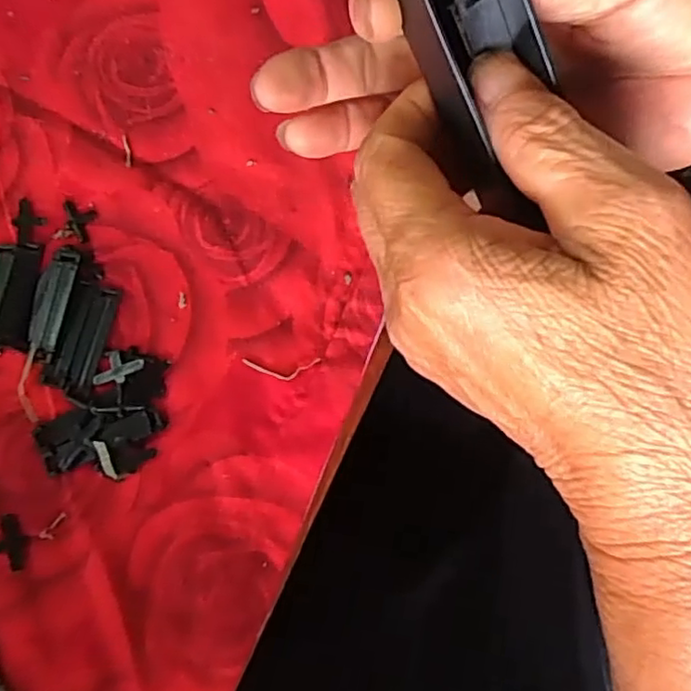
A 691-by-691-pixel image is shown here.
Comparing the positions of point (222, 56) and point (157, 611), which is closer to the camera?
point (157, 611)

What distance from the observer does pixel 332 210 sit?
275 mm

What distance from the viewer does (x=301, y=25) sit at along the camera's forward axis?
29.9 centimetres

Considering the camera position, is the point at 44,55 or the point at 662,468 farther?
the point at 44,55

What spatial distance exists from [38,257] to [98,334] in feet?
0.141

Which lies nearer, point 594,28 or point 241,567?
point 594,28

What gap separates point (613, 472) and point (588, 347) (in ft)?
0.095

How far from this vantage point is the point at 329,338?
26.0 centimetres

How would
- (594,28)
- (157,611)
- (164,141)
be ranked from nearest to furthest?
(594,28) < (157,611) < (164,141)

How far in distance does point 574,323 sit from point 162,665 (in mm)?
186

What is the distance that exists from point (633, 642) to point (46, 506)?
20.2cm

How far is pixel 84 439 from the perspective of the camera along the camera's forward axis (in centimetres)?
24.5

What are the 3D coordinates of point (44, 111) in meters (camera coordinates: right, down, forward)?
(-0.135, -0.104, 0.285)

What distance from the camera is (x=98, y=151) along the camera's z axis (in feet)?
0.920

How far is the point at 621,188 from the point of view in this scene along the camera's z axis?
0.141 meters

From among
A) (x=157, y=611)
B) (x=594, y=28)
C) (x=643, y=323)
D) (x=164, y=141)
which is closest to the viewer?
(x=643, y=323)

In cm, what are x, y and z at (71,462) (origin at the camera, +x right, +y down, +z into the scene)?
(-10.4, 4.5, 24.3)

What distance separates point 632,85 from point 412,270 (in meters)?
0.109

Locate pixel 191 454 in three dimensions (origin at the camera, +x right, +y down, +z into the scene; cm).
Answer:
(-5.9, 4.2, 24.7)

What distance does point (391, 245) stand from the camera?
16.1cm

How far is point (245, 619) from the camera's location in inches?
9.06

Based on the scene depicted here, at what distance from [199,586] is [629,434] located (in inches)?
6.48

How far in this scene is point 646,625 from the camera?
0.483 ft
